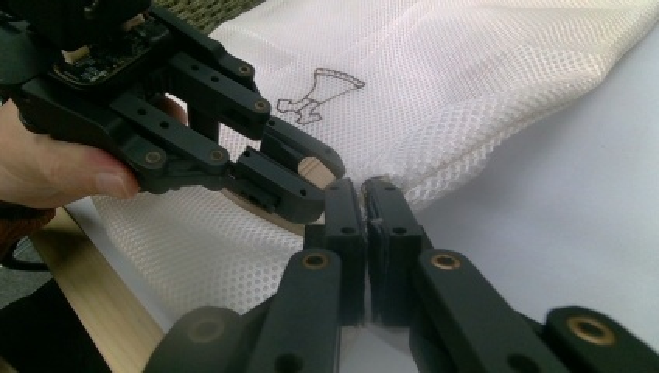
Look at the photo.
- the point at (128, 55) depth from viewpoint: 13.5 cm
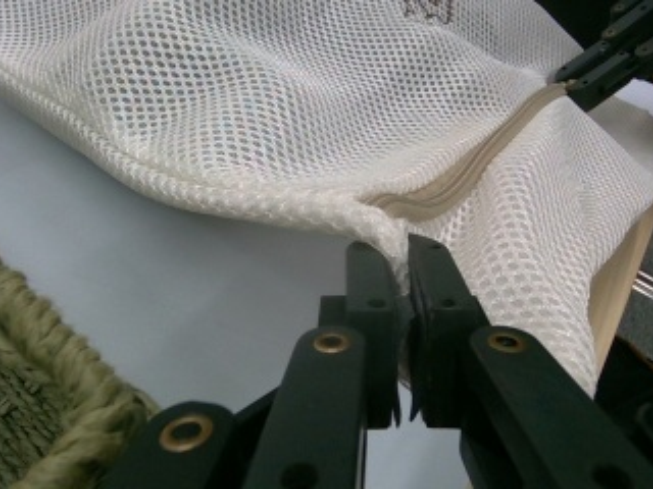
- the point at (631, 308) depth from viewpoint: 107.2 cm
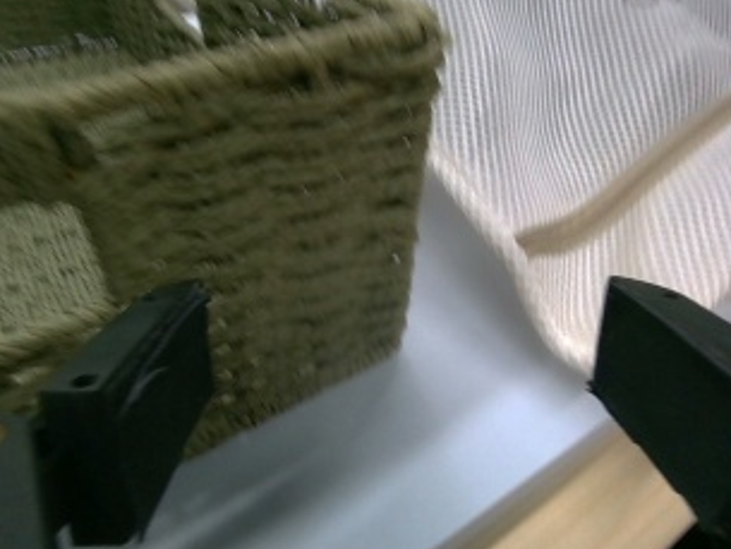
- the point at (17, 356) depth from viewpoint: 9.8 cm
